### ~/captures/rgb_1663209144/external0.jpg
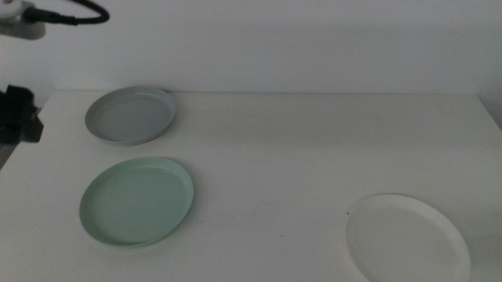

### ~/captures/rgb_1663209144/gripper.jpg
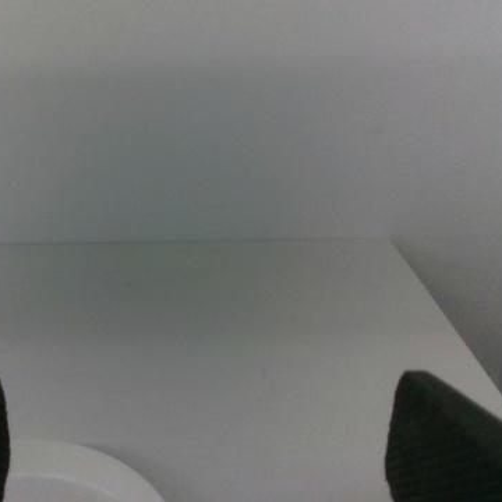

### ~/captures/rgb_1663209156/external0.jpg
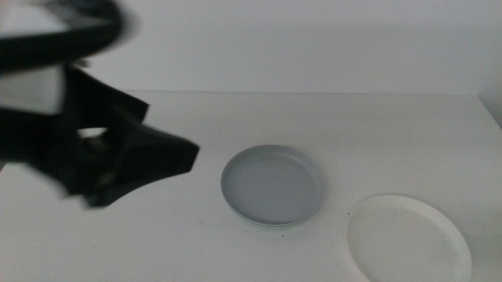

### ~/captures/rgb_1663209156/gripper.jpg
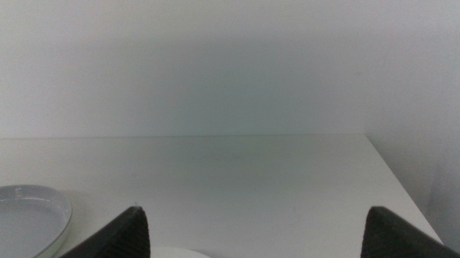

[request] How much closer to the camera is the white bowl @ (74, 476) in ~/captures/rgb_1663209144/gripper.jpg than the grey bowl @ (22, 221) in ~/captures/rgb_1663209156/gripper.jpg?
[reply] 7.0 centimeters
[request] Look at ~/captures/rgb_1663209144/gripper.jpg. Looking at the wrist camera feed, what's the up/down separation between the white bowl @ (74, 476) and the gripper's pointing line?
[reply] 17.5 centimeters down
